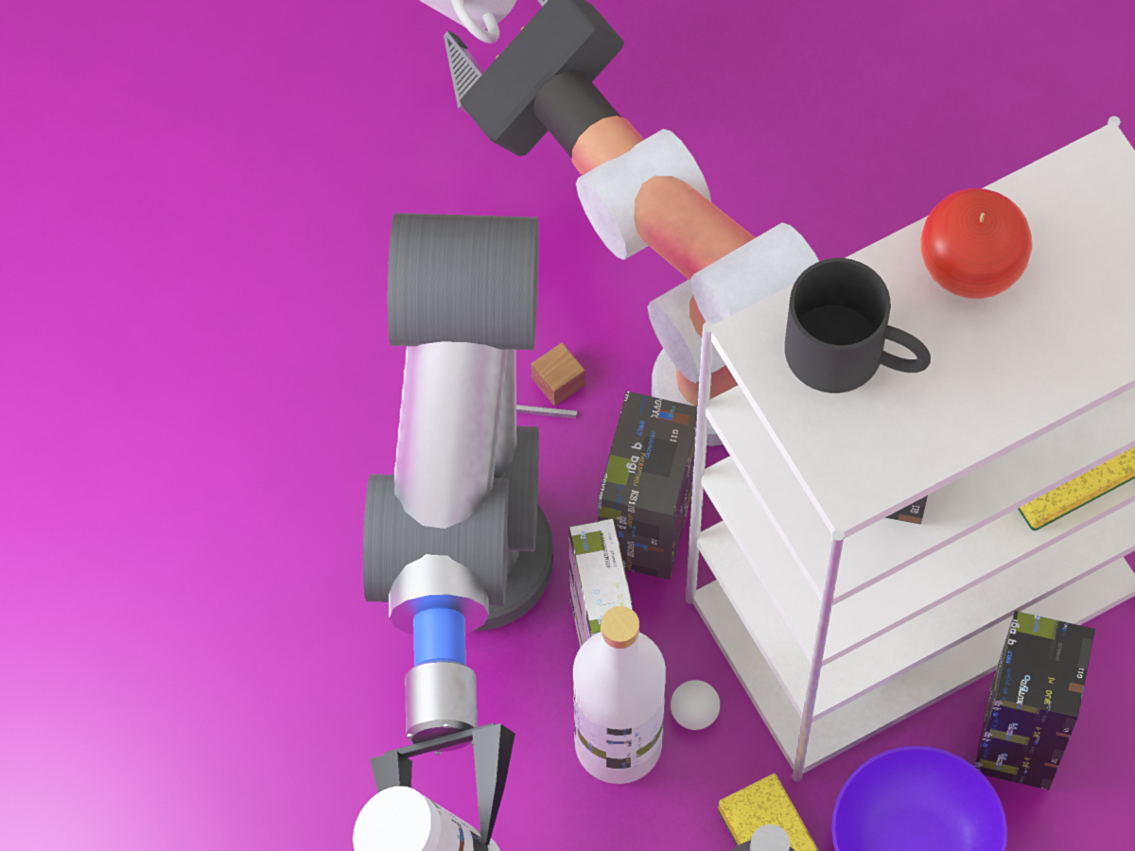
* **camera proximity the mug at <844, 327> vs the box at <650, 481>:** The mug
* **camera proximity point <573, 11> vs point <905, 548>:** Point <905, 548>
* **Distance (the box at <650, 481>, the bottle at <619, 700>):** 22 centimeters
